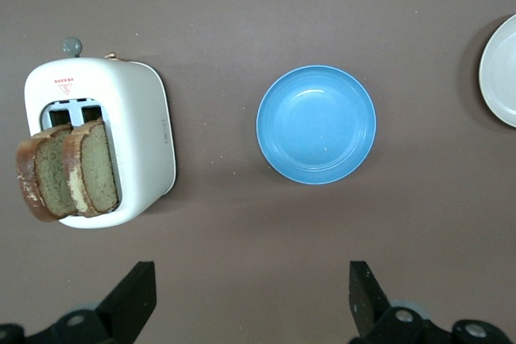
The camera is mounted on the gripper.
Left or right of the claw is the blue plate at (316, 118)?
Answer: right
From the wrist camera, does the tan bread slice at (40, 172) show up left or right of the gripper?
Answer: left
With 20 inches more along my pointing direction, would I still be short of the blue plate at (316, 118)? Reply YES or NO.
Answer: NO
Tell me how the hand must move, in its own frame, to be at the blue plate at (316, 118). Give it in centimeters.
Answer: right by 8 centimeters / up by 7 centimeters / forward by 40 centimeters
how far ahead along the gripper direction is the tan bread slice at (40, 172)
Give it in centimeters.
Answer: 19 centimeters
